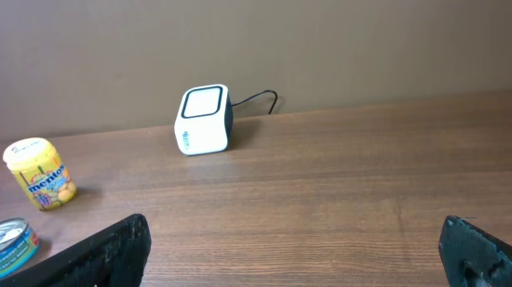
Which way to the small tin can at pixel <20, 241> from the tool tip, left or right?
left
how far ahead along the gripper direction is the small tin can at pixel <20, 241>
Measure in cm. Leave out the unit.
18.6
